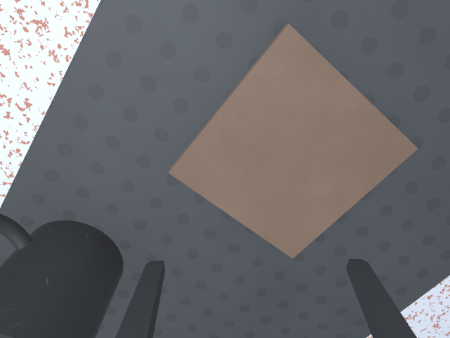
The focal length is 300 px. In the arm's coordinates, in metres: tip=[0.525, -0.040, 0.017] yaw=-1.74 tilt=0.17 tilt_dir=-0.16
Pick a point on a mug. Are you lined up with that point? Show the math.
Mug: pixel (57, 280)
Where the gripper would land: (242, 162)
Offset right in the image ≈ -0.100 m
Offset up in the image ≈ -0.050 m
Image right, in the arm's axes = (cos(yaw), sin(yaw)) = (cos(-1.74), sin(-1.74)) = (-0.168, -0.986)
Image up, in the arm's axes = (-sin(yaw), cos(yaw)) = (0.986, -0.168)
Move = offset right · image right + offset up · image up = -0.100 · (-0.168, -0.986) + (-0.050) · (0.986, -0.168) = (-0.033, 0.107) m
Goal = tip + move = (0.525, -0.040) + (-0.033, 0.107) = (0.492, 0.067) m
Length of the move = √((-0.033)² + 0.107²) = 0.112 m
Lined up (within 0.02 m)? 0.112 ≥ 0.02, so no
